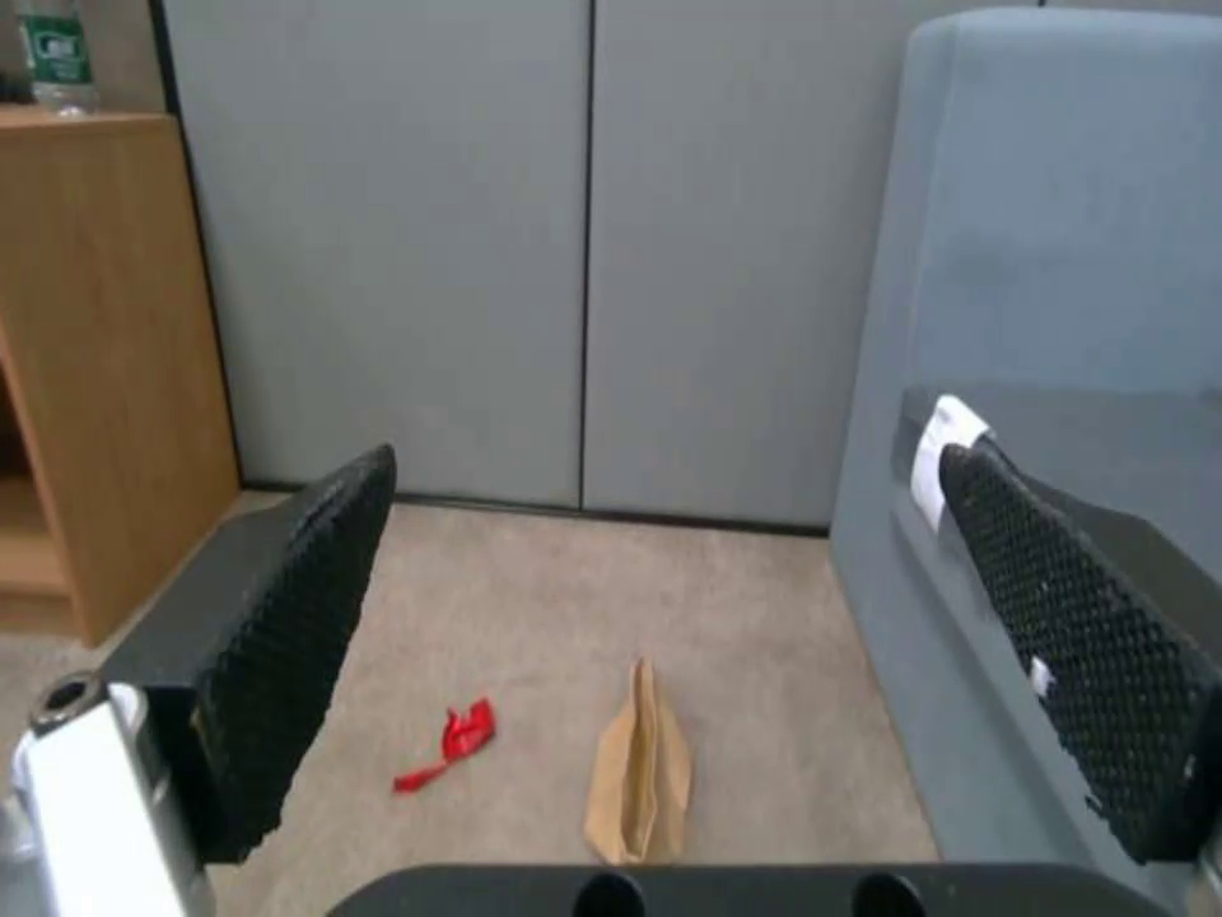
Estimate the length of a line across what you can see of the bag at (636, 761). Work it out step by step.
Actual size ≈ 9.7 cm
Edges: (596, 755), (693, 770)
Apparent size = √((693 - 596)² + (770 - 755)²) = 98 px
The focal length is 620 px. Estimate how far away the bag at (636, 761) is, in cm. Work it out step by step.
Depth = focal length · actual size / apparent size = 620 · 9.7 / 98 = 61.4 cm
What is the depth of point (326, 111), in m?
0.784
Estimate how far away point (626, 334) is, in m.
0.882
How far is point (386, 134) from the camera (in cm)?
79.1
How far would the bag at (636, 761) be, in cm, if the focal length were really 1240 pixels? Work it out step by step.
Depth = focal length · actual size / apparent size = 1240 · 9.7 / 98 = 122.7 cm
